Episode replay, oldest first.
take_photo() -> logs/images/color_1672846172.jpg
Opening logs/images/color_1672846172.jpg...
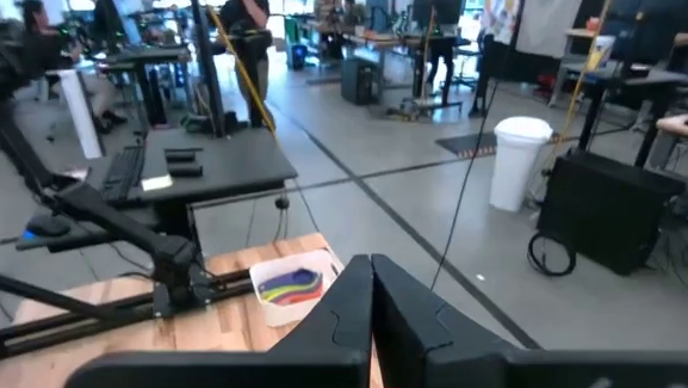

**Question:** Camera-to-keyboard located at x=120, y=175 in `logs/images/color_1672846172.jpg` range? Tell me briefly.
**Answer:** About 1.24 metres from the camera.

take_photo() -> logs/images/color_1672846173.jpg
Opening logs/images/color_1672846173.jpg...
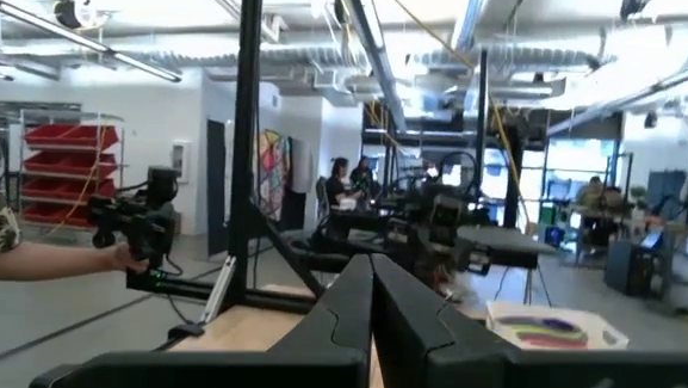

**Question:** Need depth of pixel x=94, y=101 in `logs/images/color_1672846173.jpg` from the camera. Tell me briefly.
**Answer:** About 4.86 metres from the camera.

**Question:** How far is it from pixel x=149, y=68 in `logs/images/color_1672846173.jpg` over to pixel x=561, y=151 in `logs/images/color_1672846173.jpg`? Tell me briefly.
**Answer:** Close to 5.59 metres.

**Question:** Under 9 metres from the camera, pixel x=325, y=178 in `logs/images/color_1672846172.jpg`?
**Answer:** Yes

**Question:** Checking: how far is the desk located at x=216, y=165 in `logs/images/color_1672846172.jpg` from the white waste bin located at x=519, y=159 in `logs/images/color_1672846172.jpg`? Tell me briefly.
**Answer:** roughly 2.29 metres

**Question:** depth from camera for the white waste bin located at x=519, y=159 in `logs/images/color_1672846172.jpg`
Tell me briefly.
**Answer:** It's about 2.80 metres away.

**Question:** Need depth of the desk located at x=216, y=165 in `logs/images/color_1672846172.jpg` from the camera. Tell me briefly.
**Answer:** About 1.23 metres.

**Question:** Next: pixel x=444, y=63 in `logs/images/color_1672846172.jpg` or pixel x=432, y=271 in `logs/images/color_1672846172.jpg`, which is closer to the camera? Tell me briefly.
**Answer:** pixel x=432, y=271 in `logs/images/color_1672846172.jpg`

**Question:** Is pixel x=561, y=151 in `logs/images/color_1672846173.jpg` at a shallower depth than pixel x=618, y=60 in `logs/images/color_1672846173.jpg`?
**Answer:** No

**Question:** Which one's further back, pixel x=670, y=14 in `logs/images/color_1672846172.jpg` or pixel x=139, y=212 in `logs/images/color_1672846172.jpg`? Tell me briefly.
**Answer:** pixel x=670, y=14 in `logs/images/color_1672846172.jpg`

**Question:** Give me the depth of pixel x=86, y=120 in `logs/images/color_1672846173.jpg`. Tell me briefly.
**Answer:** It's about 4.64 metres away.

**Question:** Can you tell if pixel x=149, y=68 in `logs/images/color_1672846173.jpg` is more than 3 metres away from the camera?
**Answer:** Yes

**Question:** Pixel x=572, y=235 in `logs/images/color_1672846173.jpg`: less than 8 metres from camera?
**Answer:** Yes

